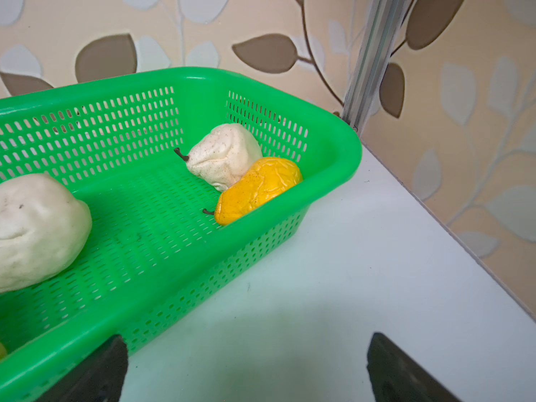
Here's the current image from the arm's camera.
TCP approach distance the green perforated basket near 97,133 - 8.4 inches
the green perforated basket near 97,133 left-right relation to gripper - left
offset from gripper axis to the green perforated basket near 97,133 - left 6.5 inches / up 1.6 inches
